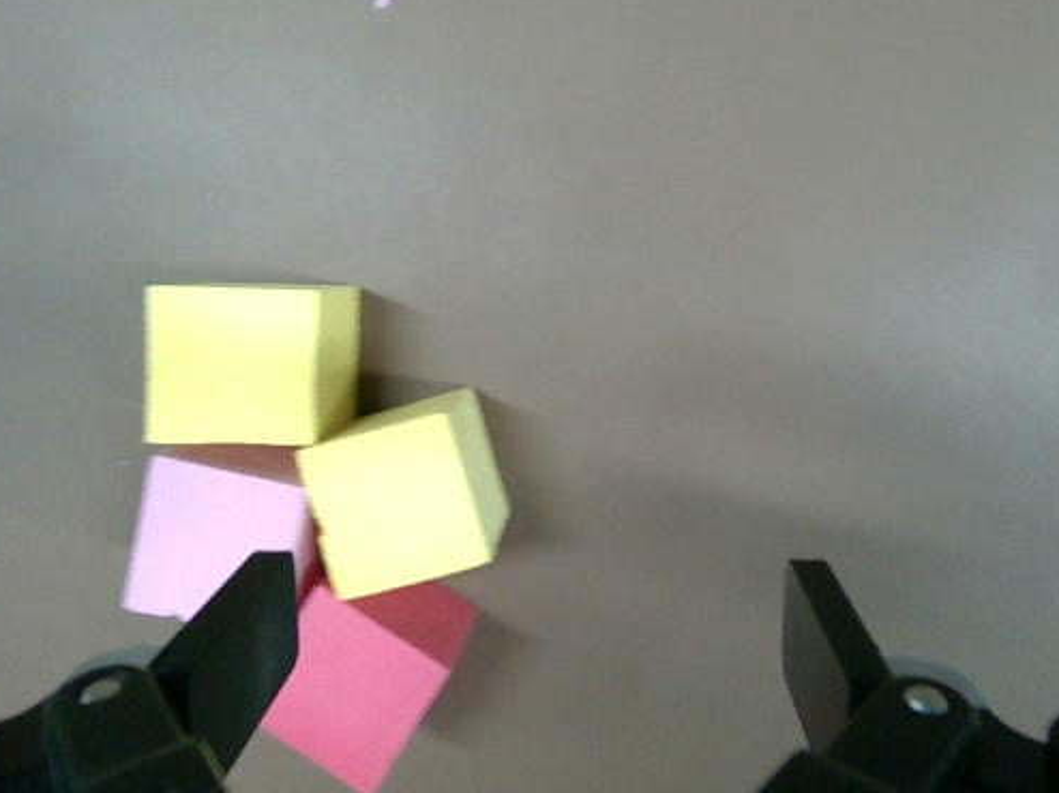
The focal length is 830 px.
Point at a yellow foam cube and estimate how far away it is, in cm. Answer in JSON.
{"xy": [247, 363], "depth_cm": 31.1}
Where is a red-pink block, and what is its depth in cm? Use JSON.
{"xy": [380, 654], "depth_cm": 31.3}
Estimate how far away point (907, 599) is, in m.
0.372
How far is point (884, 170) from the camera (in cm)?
36.7
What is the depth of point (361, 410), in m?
0.370
